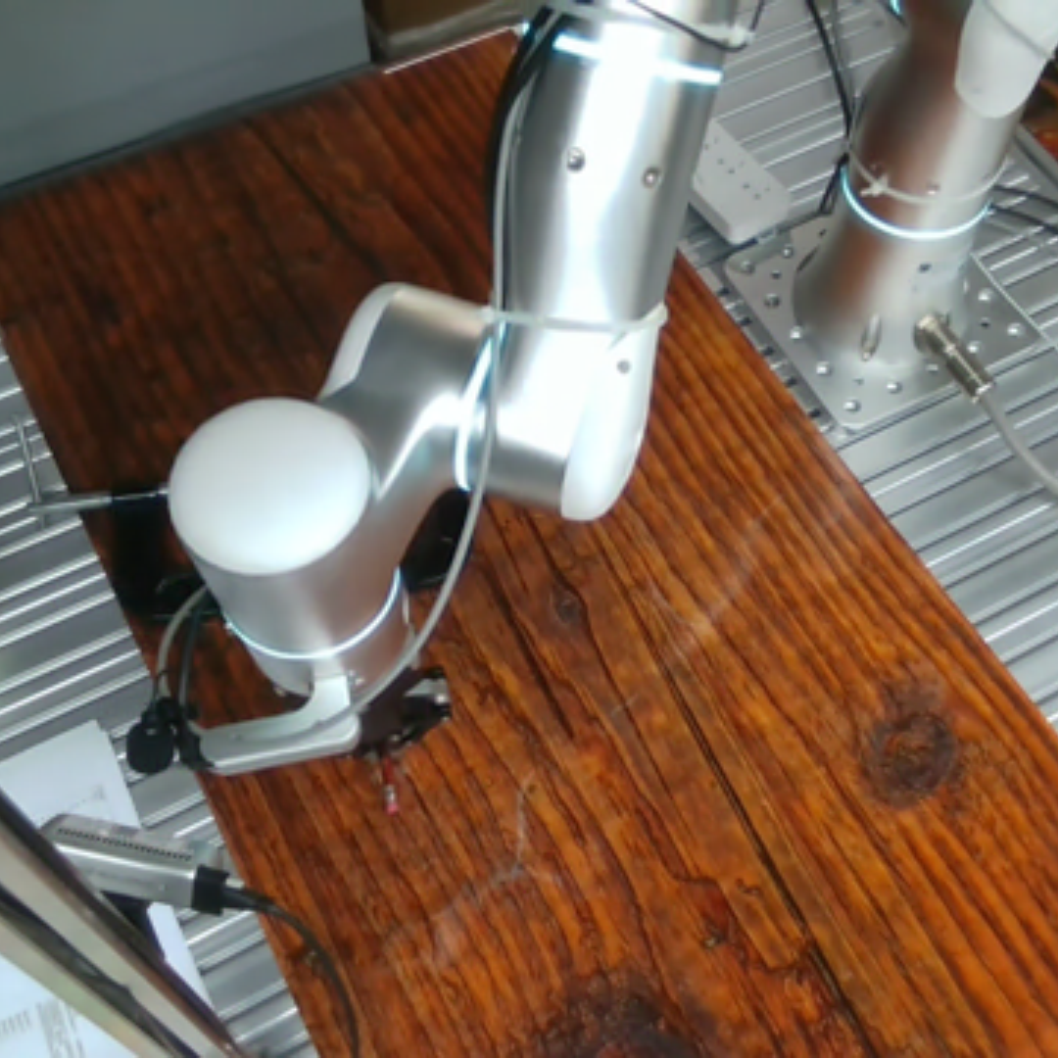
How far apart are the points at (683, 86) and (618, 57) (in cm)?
3.5
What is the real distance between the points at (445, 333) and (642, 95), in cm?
16.1
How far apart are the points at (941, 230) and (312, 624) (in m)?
0.665
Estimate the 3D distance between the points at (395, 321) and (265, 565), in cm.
16.0
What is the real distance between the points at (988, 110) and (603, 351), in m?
0.477
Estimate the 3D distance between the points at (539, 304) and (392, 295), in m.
0.095
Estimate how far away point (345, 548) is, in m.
0.647
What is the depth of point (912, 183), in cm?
106.3
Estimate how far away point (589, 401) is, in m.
0.689
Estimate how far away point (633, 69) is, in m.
0.627
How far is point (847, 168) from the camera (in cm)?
111.9
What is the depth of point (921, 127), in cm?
101.8
